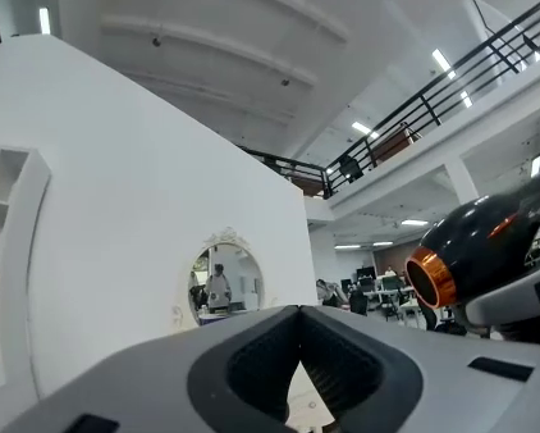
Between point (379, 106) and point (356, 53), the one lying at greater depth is point (379, 106).
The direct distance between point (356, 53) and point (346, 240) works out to 5.0 meters.
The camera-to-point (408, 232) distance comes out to 5.3 meters.
